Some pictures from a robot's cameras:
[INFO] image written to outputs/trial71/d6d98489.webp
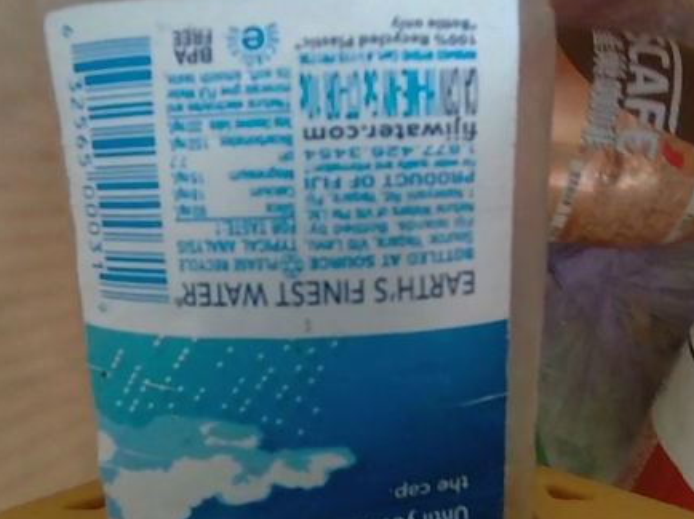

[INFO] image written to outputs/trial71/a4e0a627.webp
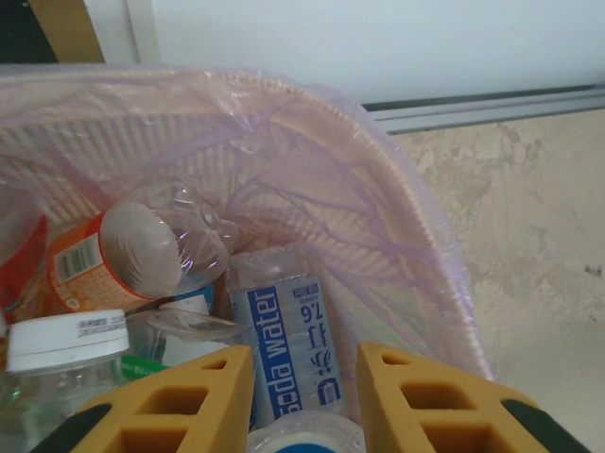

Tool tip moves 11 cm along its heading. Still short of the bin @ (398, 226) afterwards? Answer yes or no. no
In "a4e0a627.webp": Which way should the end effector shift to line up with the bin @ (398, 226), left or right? right
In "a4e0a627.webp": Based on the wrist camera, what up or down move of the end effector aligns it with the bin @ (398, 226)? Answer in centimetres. 0.3 cm up
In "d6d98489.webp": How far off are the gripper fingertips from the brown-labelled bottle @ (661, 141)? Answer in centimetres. 11.8 cm
